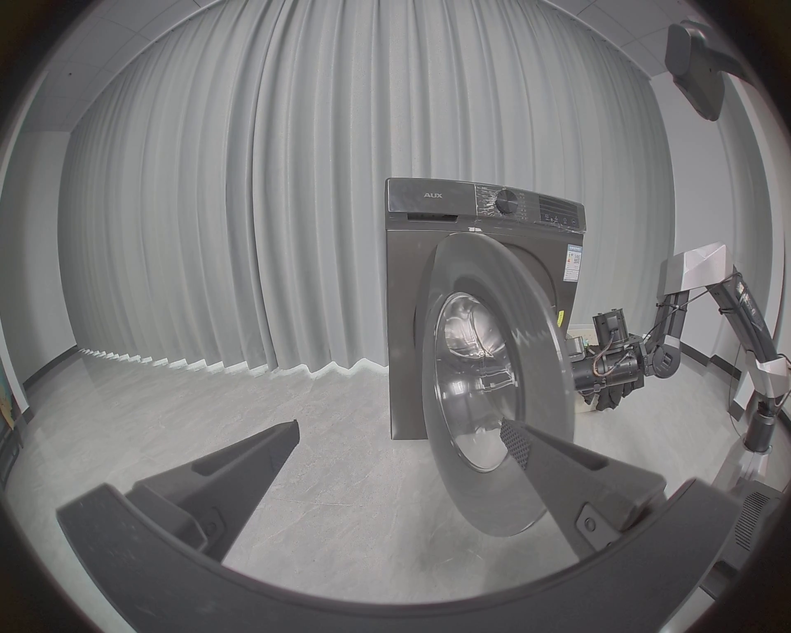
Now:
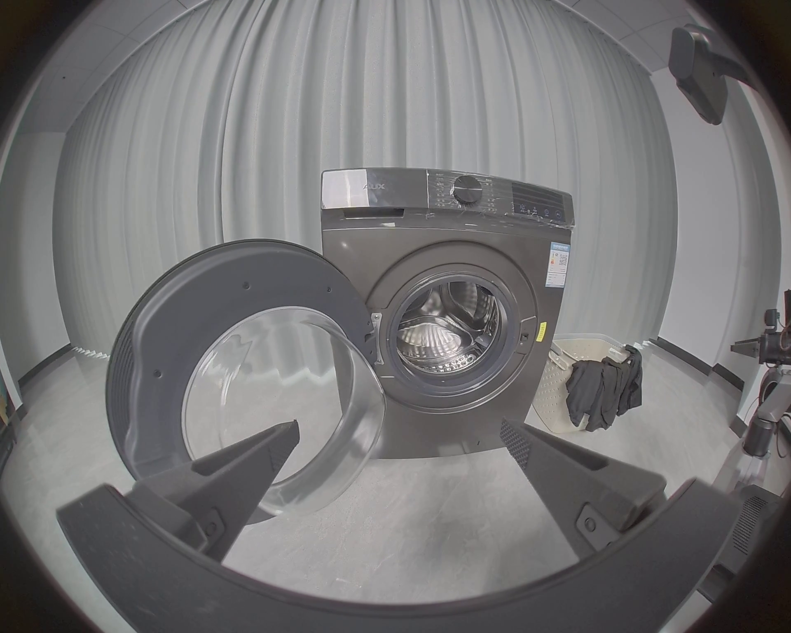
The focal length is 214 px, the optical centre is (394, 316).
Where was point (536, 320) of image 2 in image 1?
[556, 309]
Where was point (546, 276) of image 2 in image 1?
[563, 273]
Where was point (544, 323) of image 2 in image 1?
[562, 311]
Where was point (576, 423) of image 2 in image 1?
[588, 402]
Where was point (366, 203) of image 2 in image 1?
[427, 209]
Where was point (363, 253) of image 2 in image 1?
[423, 251]
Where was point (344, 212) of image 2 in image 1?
[408, 216]
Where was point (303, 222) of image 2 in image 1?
[337, 222]
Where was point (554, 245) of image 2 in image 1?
[570, 247]
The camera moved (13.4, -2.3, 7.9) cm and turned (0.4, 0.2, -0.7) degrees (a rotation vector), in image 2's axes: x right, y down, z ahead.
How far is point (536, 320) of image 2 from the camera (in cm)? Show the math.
Match in image 1: (556, 309)
Lens distortion: too large to triangulate
Depth by eye ≈ 49.8 cm
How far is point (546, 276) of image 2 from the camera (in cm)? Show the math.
Match in image 1: (563, 273)
Lens distortion: too large to triangulate
Depth by eye ≈ 45.6 cm
